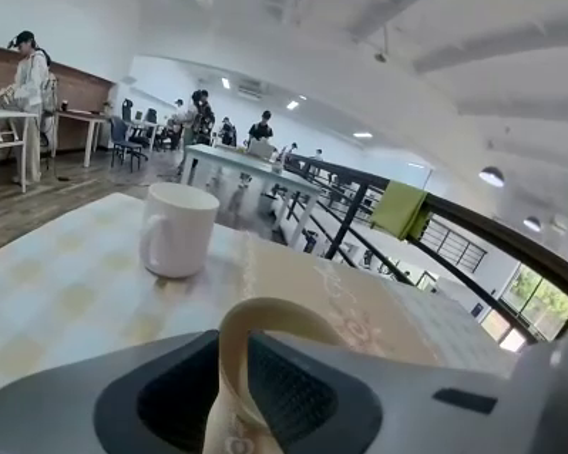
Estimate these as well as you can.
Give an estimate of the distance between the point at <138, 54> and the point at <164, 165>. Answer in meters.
2.32 m

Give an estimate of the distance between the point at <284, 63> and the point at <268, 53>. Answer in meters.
0.33 m

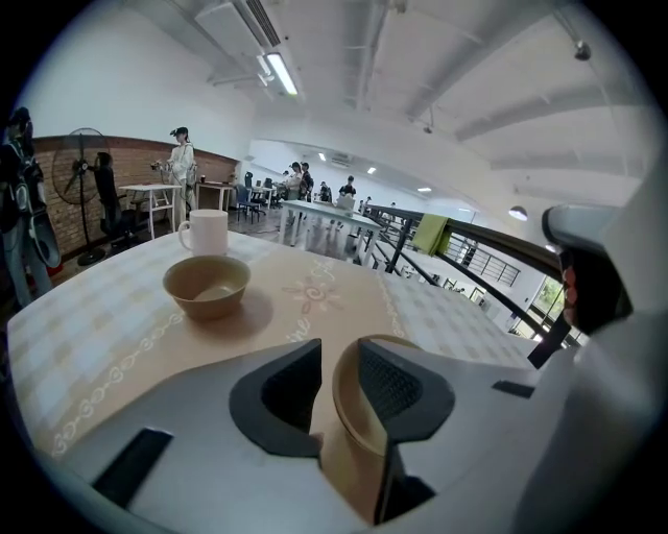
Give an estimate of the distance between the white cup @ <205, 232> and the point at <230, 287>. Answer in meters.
0.14 m

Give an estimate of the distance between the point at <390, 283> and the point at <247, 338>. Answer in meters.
0.37 m

